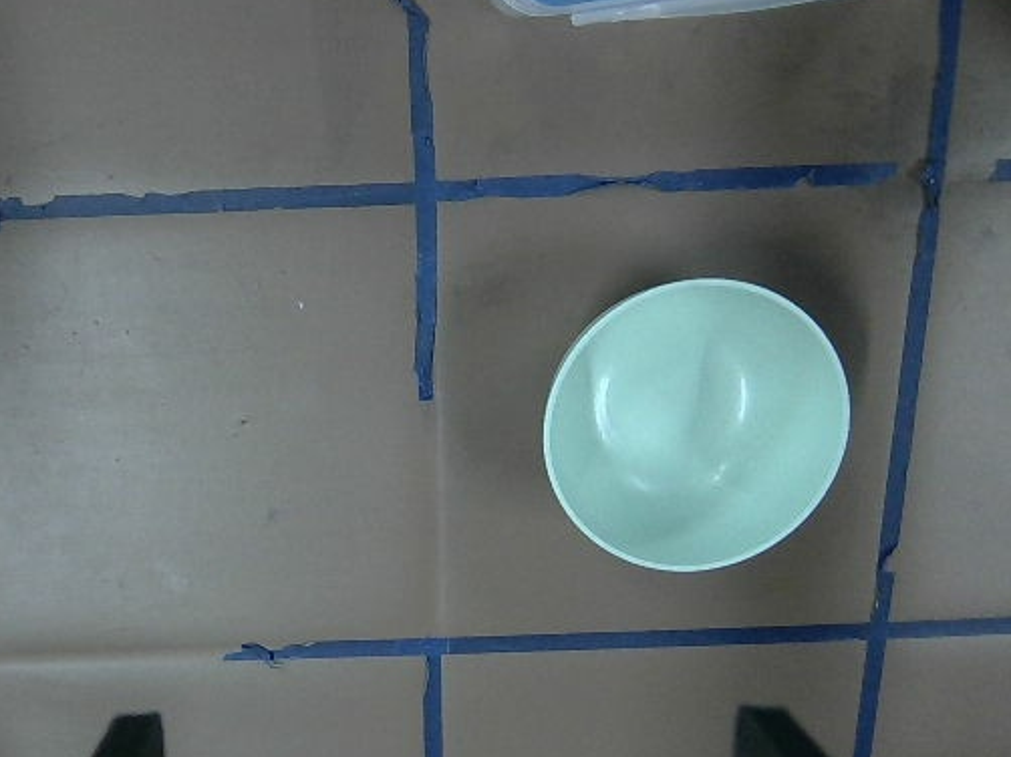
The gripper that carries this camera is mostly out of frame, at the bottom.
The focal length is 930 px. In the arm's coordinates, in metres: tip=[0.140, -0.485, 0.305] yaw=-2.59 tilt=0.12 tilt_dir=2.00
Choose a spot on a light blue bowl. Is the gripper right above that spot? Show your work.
Light blue bowl: pixel (699, 403)
Spot straight below the gripper: (409, 382)
Error right in the picture ≈ 0.143 m
Error up in the picture ≈ -0.013 m
Picture right, in the arm's axes = (cos(yaw), sin(yaw)) = (cos(-2.59), sin(-2.59)) = (-0.852, -0.524)
Picture up, in the arm's axes = (-sin(yaw), cos(yaw)) = (0.524, -0.852)
Move = error right × picture right + error up × picture up = 0.143 × (-0.852, -0.524) + (-0.013) × (0.524, -0.852) = (-0.129, -0.064) m
Goal = tip + move = (0.140, -0.485) + (-0.129, -0.064) = (0.011, -0.549) m
Length of the move = √((-0.129)² + (-0.064)²) = 0.144 m
Lined up (within 0.02 m)? 0.144 ≥ 0.02, so no
